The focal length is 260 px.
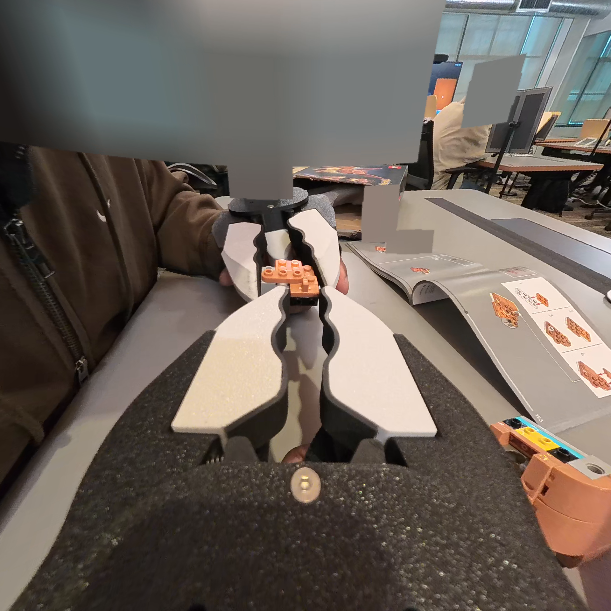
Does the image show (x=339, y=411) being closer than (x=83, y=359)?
Yes

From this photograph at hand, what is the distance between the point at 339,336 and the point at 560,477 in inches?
5.20

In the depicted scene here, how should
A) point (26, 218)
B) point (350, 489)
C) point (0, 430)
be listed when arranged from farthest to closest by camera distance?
point (26, 218) → point (0, 430) → point (350, 489)

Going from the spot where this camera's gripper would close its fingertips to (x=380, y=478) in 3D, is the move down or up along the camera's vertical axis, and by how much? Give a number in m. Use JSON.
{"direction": "down", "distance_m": 0.043}

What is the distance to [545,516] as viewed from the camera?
122 mm

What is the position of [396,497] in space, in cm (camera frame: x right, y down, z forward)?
(1.7, 3.6, 4.9)

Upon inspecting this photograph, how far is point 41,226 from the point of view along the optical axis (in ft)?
0.56

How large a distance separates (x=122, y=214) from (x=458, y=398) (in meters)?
0.33

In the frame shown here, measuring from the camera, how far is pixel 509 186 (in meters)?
4.23

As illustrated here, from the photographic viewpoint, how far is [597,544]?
11.7 cm

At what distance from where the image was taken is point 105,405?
0.20m

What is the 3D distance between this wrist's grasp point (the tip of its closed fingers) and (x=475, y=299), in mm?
191

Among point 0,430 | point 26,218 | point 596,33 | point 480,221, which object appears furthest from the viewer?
point 596,33

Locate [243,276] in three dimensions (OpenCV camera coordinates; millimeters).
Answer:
(-38, -18, 157)

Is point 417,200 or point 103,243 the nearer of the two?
point 103,243

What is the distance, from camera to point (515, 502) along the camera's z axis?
52mm

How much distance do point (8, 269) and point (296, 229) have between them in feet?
0.56

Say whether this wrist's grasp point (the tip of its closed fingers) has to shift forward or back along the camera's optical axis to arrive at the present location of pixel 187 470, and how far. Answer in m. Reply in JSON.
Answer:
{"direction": "back", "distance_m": 0.089}

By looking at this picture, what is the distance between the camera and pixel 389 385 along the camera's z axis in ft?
0.25

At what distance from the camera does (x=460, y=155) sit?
2004 millimetres

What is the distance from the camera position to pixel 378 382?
76mm

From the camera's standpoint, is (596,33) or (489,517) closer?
(489,517)

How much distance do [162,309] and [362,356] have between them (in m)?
0.28

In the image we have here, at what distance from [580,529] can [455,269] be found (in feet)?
0.92

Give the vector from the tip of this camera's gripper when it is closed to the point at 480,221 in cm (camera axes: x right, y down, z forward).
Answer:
(36.9, -16.8, 39.5)

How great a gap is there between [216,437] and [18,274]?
0.17 m

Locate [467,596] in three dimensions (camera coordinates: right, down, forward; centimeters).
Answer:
(2.4, 4.3, 3.8)
